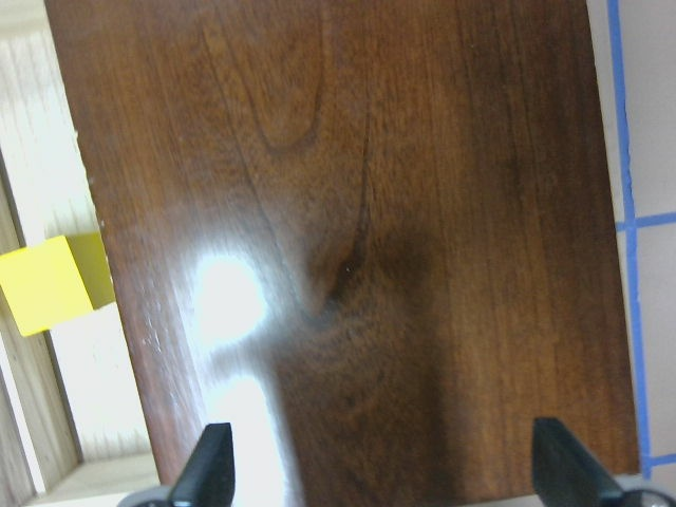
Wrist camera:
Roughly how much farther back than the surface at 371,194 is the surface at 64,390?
The depth of the surface at 64,390 exceeds that of the surface at 371,194 by 10.8 cm.

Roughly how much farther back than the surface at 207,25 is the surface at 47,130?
The depth of the surface at 47,130 exceeds that of the surface at 207,25 by 9.3 cm.

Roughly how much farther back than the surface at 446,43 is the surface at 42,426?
The depth of the surface at 42,426 exceeds that of the surface at 446,43 by 10.4 cm.

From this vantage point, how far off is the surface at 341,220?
The range from the camera to the surface at 341,220 is 25.1 cm.

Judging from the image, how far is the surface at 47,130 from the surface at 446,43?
The distance separating the surface at 47,130 and the surface at 446,43 is roughly 26.8 cm.

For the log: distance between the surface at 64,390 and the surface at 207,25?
Measured point to point, the surface at 64,390 and the surface at 207,25 are 27.8 cm apart.

